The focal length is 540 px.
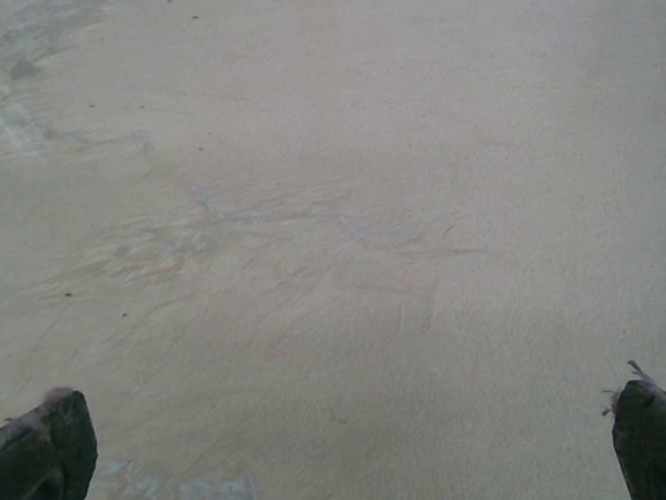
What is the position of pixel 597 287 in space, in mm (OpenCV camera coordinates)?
(89, 13, 180)

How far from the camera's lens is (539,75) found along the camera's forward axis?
24.5 cm

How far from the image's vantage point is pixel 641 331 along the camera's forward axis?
0.554 ft

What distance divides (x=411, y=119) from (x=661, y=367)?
135mm

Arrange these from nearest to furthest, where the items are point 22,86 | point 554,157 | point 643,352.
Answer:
point 643,352, point 554,157, point 22,86

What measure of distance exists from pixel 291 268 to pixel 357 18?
16.3 centimetres

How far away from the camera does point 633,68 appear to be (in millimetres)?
243

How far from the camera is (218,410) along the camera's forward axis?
0.549 ft

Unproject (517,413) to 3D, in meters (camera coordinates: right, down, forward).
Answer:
(0.054, 0.048, 0.158)

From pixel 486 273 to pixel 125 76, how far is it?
206mm

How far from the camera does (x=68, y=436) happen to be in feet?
0.301

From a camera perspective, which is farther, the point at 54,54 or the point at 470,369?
the point at 54,54

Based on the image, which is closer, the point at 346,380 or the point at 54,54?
the point at 346,380

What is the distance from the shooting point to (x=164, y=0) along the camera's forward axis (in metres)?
0.317

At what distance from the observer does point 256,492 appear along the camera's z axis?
15.3cm

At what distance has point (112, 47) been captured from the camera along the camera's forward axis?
0.957 ft

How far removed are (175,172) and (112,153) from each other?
0.035 meters

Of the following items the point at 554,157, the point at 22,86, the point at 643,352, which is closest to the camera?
the point at 643,352

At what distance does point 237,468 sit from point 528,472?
8.1 centimetres

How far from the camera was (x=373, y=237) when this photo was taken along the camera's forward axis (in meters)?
0.200

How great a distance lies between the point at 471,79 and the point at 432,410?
158mm

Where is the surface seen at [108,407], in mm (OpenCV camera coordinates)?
(-70, 49, 171)

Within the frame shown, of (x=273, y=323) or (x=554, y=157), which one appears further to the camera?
(x=554, y=157)
